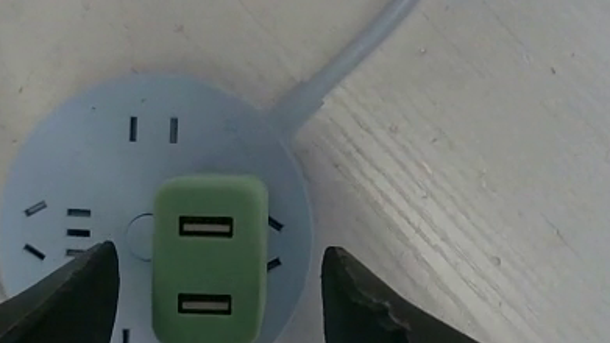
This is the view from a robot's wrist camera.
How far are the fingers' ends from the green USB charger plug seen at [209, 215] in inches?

0.6

